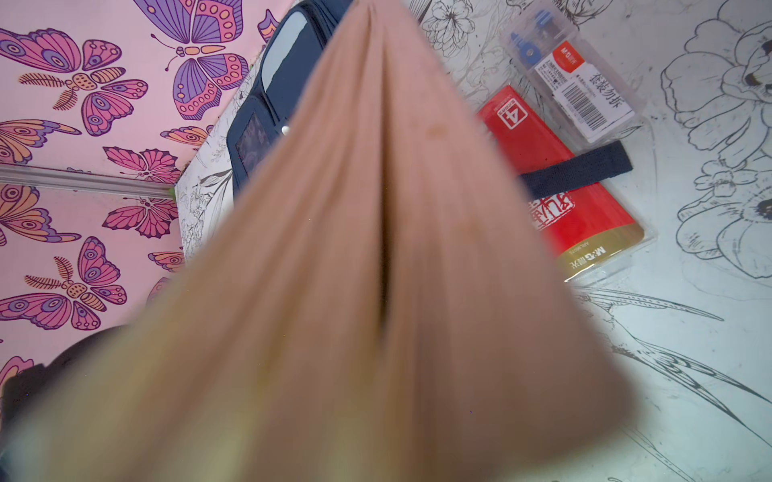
The dark webbing strap seen at (577, 171) has a width of 2.4cm.
In this image, the depth of the red-and-gold packet seen at (598, 218) is roughly 21.2cm.
